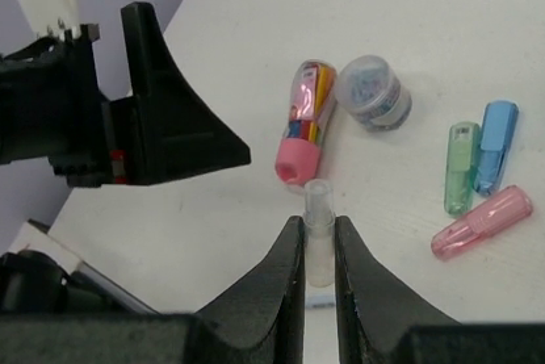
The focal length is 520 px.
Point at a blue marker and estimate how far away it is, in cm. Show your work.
Pixel: (501, 113)
Opposite edges: (481, 195), (504, 102)
Apparent size = √((504 - 481)² + (195 - 102)²) = 96 px
Physical size ≈ 8.3 cm
Distance = focal length × physical size / apparent size = 520 × 8.3 / 96 = 45.0 cm
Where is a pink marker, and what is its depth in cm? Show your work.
Pixel: (506, 206)
Opposite edges: (432, 249), (526, 196)
Apparent size = √((526 - 432)² + (249 - 196)²) = 108 px
Physical size ≈ 8.4 cm
Distance = focal length × physical size / apparent size = 520 × 8.4 / 108 = 40.4 cm
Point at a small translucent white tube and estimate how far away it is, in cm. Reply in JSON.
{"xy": [319, 218], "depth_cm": 14.6}
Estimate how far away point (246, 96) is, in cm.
66.0
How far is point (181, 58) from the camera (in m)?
0.793
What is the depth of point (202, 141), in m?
0.312
